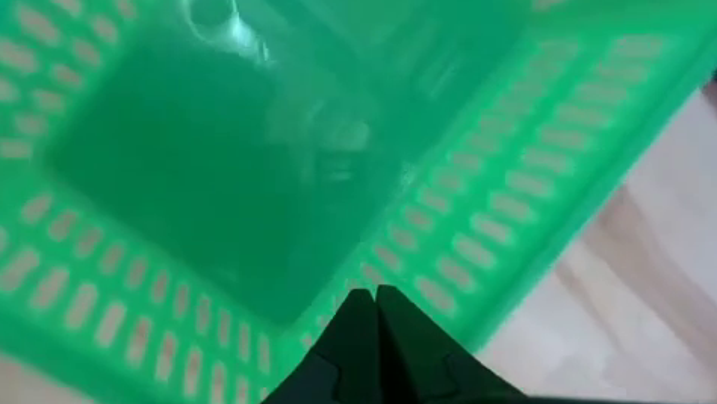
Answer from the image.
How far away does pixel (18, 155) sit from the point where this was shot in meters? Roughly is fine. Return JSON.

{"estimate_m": 0.16}

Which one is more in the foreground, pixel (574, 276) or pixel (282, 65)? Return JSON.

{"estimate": "pixel (282, 65)"}

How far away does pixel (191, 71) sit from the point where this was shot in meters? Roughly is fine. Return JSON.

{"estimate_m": 0.17}

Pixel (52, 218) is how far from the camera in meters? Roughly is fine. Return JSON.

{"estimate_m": 0.16}

